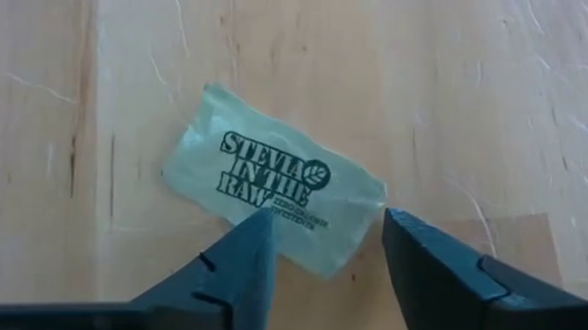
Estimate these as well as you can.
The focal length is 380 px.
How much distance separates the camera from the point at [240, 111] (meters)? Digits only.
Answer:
0.12
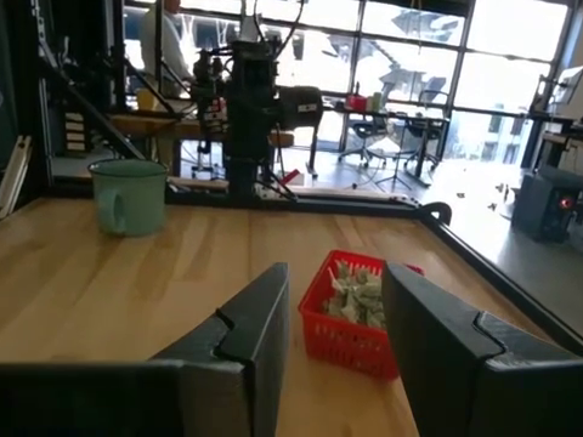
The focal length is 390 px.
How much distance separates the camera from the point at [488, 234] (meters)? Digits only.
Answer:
3.22
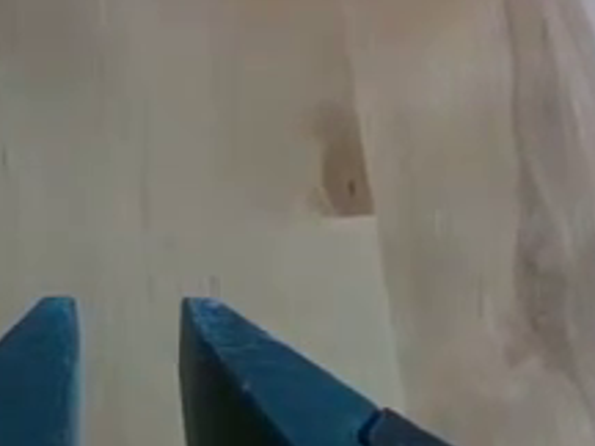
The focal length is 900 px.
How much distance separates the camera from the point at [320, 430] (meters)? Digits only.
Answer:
0.08
